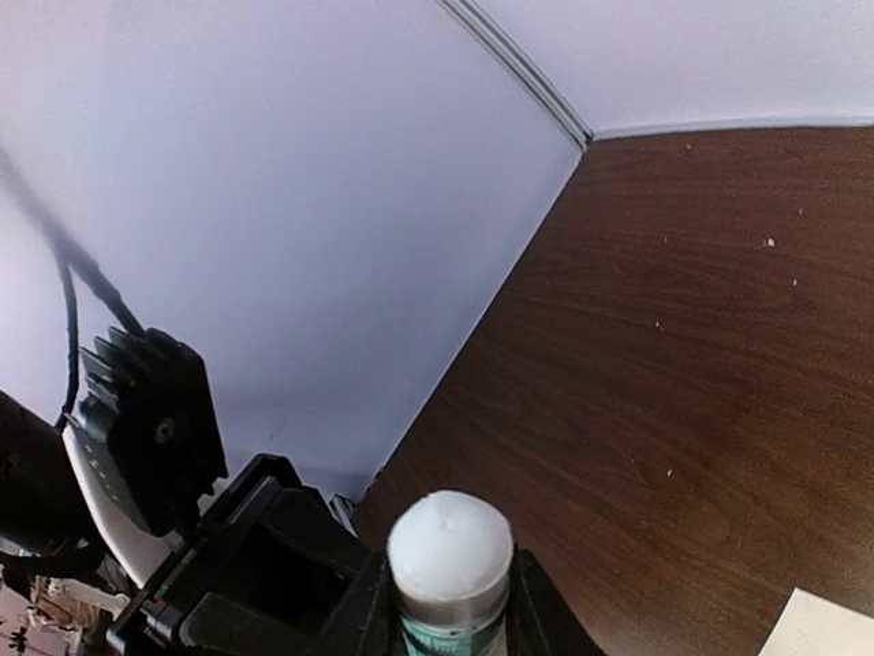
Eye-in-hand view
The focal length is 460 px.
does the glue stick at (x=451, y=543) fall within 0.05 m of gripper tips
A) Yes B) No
A) Yes
